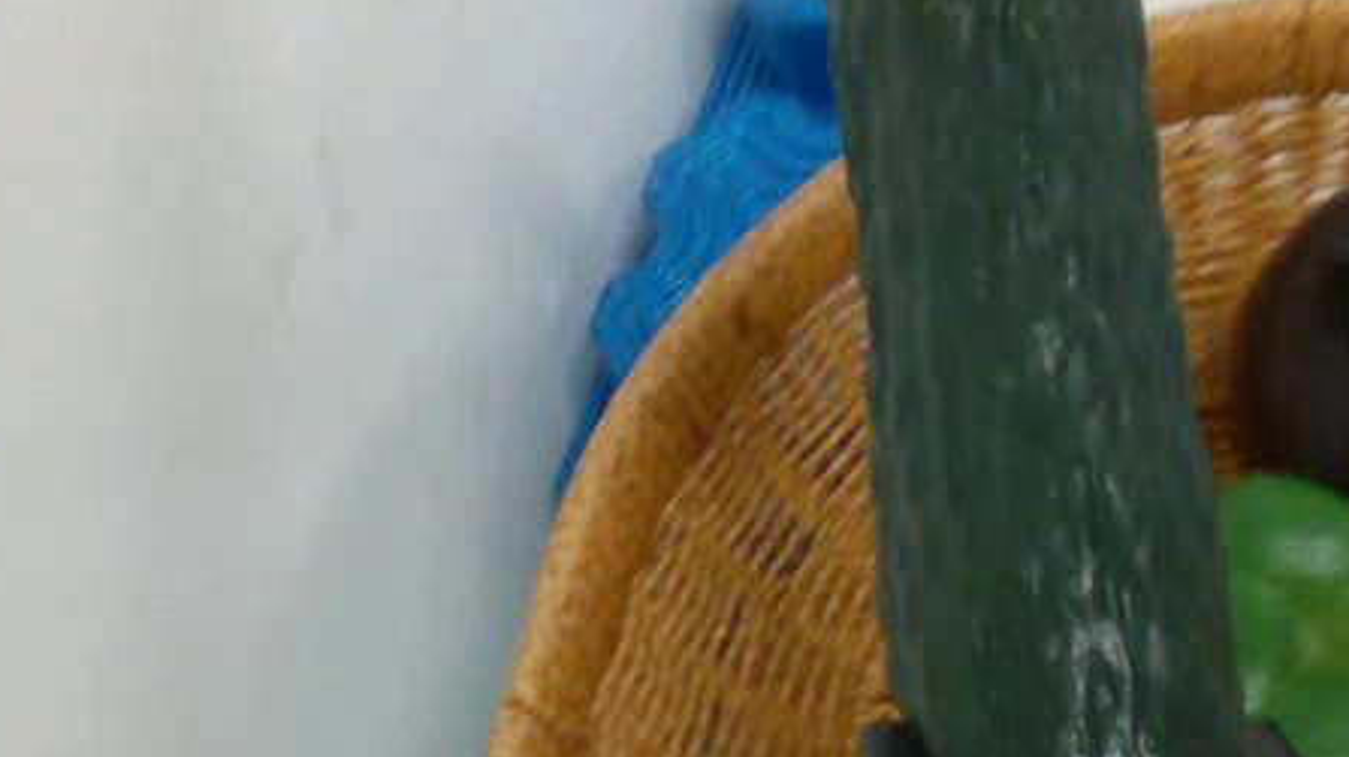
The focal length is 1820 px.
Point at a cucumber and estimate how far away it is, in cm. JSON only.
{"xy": [1042, 481], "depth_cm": 16.9}
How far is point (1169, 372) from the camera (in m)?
0.176
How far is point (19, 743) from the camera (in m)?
0.396
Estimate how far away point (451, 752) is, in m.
0.536
